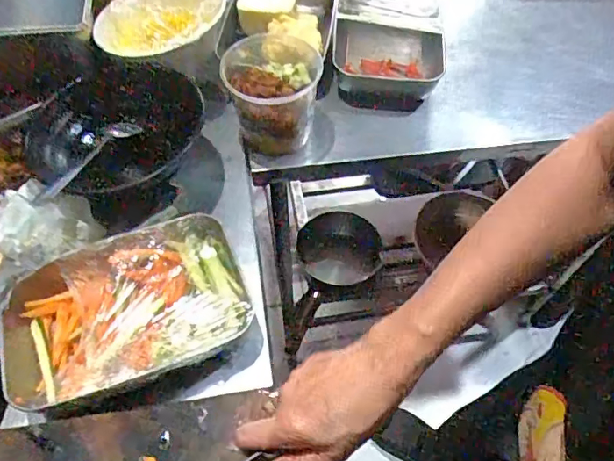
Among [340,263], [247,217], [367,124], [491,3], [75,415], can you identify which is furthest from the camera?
[340,263]

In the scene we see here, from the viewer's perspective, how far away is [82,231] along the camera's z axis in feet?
1.779

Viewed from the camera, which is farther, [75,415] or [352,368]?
[75,415]

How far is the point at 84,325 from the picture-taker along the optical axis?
1.625 feet

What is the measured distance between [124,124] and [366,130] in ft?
1.005

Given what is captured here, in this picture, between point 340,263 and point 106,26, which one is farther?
point 340,263

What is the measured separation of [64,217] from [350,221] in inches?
31.69

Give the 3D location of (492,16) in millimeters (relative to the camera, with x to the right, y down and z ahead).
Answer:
(290, -334, 796)

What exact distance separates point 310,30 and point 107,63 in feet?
0.908

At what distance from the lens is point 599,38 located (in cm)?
78.4

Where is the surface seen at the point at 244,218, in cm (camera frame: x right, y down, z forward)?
(-7.5, -1.5, 60.7)

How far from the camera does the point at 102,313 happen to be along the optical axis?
50.5 centimetres

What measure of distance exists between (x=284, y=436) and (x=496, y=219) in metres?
0.219

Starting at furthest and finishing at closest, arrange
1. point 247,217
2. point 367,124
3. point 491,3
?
point 491,3 → point 367,124 → point 247,217

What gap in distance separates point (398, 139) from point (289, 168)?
15.0 cm

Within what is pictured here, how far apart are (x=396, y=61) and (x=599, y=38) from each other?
33.1 cm

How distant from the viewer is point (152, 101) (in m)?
0.623

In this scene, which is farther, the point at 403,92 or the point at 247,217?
the point at 403,92

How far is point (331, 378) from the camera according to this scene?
1.187 ft

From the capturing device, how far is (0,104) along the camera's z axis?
635mm

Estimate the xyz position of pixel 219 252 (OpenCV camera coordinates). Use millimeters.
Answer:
(-89, 22, 522)

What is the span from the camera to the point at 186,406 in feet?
1.445

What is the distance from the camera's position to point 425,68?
733 millimetres
